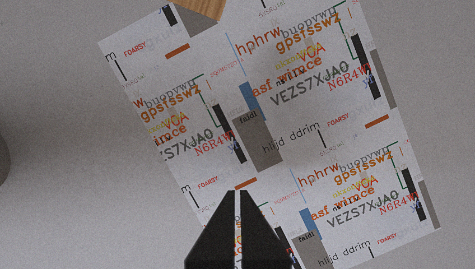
Query: The sheet of paper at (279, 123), relative to the gripper: left side or right side?
Result: Right.
Query: 0.02 meters forward along the gripper axis — would that still leave it short of the sheet of paper?
Result: Yes.
Query: What move do the gripper fingers need, in their own frame, to reach pixel (76, 214) (m)?
Result: Left: 0.153 meters; down: 0.043 meters; forward: 0.052 meters.
